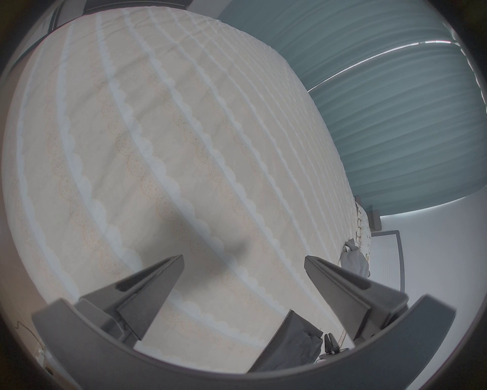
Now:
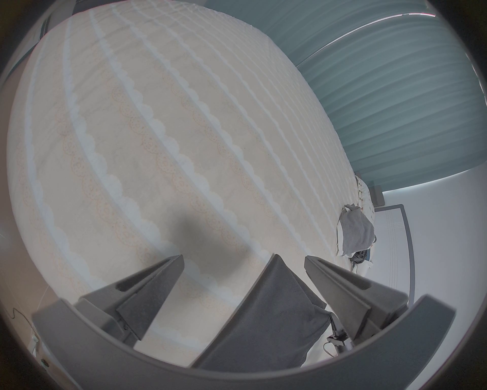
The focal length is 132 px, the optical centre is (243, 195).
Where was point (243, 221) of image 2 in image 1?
[276, 297]
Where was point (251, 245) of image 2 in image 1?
[279, 310]
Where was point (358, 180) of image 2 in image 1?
[358, 207]
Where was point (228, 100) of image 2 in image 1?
[269, 185]
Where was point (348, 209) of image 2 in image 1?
[348, 248]
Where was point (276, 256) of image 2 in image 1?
[293, 311]
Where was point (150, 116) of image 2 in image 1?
[208, 235]
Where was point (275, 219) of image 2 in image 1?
[295, 286]
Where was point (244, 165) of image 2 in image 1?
[280, 254]
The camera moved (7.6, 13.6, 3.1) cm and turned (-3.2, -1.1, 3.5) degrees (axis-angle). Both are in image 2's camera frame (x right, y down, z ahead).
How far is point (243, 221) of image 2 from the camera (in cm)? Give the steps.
In image 1: (276, 297)
Lens distortion: too large to triangulate
Estimated depth ≈ 17.9 cm
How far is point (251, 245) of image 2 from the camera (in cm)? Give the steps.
In image 1: (279, 310)
Lens distortion: too large to triangulate
Estimated depth ≈ 17.9 cm
